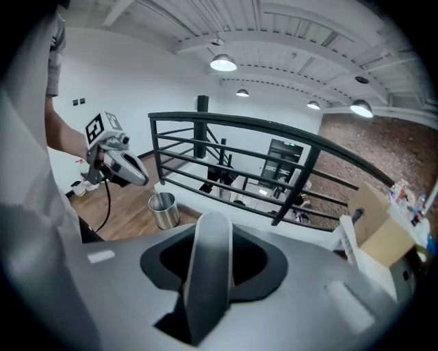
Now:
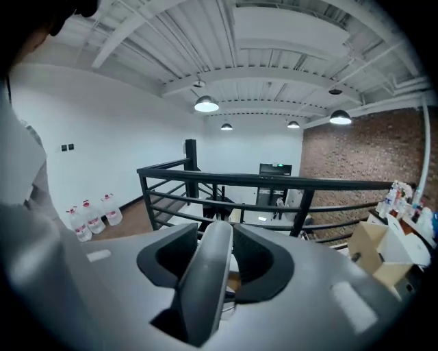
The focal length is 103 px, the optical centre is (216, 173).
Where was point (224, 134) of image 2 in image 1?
[239, 100]
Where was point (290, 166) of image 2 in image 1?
[301, 148]
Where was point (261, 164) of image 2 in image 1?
[272, 140]
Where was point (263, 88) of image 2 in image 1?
[286, 58]
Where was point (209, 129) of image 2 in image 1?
[223, 93]
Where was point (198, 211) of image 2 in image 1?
[202, 172]
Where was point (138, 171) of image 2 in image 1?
[149, 114]
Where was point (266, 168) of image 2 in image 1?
[277, 145]
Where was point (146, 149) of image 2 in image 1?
[157, 106]
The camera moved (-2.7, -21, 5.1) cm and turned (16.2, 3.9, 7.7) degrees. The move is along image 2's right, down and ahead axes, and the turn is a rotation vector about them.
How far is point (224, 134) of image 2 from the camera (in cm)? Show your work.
Match in image 1: (239, 100)
Lens distortion: too large to triangulate
Depth ≈ 561.2 cm
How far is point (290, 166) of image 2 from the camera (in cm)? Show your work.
Match in image 1: (301, 148)
Lens distortion: too large to triangulate
Depth ≈ 523.9 cm
